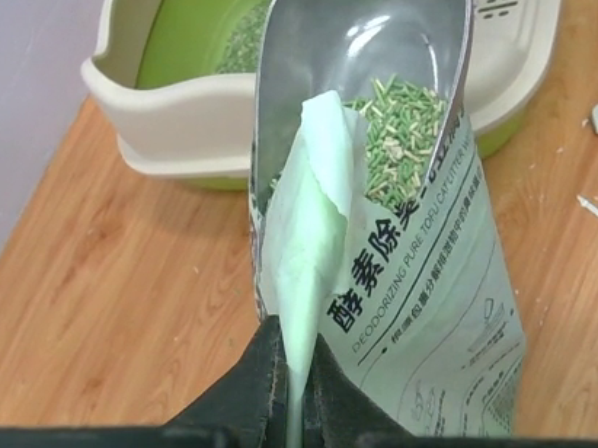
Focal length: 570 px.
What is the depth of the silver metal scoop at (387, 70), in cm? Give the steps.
Actual span: about 7.5 cm
Edges: (259, 61), (464, 76)
Span in the image = sqrt((464 - 259)^2 + (76 - 61)^2) = 206 px
Distance from the camera = focal length * actual span / span in the image = 570 * 7.5 / 206 = 20.8 cm
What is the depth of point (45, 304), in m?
0.599
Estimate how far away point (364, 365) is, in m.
0.172
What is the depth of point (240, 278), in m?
0.494
